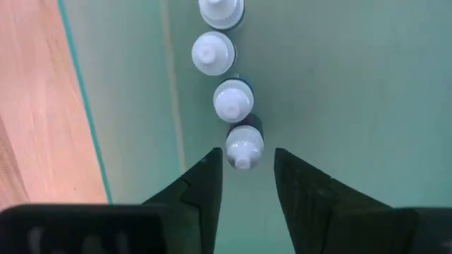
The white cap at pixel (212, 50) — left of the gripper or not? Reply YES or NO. YES
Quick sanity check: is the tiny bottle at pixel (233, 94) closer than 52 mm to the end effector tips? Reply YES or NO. YES
